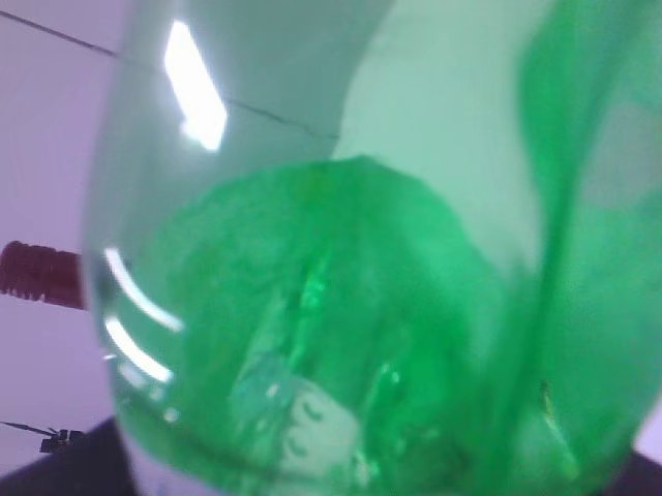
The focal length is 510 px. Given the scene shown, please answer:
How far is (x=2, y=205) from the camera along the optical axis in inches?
14.43

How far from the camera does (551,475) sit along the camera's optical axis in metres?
0.068

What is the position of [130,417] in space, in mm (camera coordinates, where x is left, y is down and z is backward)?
(32, 29, -81)

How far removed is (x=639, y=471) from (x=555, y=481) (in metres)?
0.011

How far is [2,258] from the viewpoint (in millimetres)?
255

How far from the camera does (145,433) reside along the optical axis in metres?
0.076

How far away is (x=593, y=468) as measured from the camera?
0.068 metres

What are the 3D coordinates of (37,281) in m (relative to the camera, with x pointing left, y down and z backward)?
(0.149, 0.024, -0.258)

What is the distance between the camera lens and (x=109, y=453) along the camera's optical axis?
7.0cm

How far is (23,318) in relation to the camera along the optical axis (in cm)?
41.5

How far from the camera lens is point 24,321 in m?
0.417

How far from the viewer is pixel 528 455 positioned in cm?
7.6

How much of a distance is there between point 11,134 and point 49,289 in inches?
6.26

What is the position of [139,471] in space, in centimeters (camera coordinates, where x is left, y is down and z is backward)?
(2.5, 3.1, -6.6)
